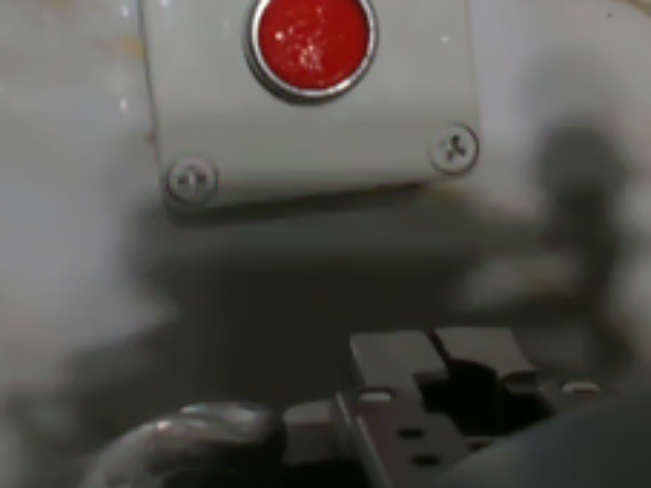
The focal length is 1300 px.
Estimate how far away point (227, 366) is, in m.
0.384
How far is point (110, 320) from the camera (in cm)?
38.2
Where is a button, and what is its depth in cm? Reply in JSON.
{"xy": [314, 12], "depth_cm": 29.3}
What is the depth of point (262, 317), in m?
0.384
